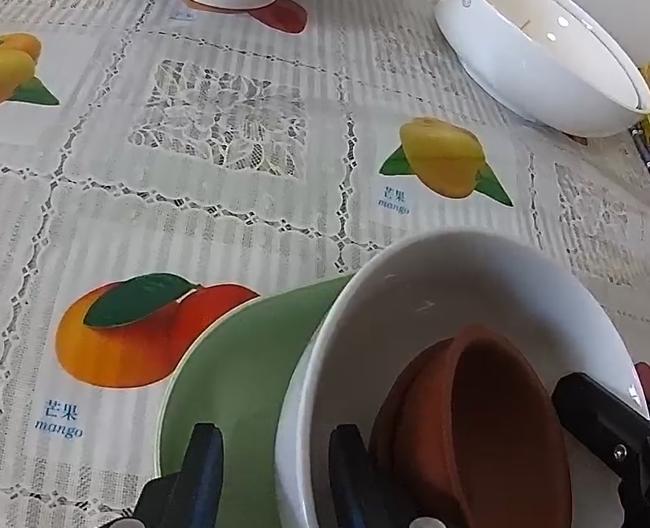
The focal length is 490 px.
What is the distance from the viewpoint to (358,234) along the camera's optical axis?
0.216m

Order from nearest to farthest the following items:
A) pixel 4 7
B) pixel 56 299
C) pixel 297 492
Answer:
pixel 297 492 → pixel 56 299 → pixel 4 7

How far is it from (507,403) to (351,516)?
0.072m

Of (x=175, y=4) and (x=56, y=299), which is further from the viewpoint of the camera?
(x=175, y=4)

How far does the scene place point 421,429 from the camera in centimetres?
9.8

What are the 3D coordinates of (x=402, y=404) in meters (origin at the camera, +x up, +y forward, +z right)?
(-0.032, 0.108, 0.018)

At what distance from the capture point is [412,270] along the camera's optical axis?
127mm

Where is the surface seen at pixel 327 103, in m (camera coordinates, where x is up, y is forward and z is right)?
(0.087, 0.253, 0.003)

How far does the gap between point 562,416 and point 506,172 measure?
17.1cm

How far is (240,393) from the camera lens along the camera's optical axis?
11.6cm

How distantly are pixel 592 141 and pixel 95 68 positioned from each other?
37.1 cm

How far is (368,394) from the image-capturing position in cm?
12.6

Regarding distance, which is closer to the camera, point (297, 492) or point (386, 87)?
point (297, 492)

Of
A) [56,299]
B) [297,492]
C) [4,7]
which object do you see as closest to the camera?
[297,492]

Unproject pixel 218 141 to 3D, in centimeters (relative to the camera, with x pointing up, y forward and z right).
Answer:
(5.7, 21.5, -4.8)

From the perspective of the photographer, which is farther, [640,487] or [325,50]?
[325,50]

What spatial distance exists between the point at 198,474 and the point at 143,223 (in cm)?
12.0

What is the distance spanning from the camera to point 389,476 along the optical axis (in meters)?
0.091

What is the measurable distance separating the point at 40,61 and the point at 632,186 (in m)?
0.435

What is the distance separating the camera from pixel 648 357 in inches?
10.04

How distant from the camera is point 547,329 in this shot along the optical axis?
0.485ft

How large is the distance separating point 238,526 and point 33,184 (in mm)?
157

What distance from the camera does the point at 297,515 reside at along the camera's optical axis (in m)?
0.082
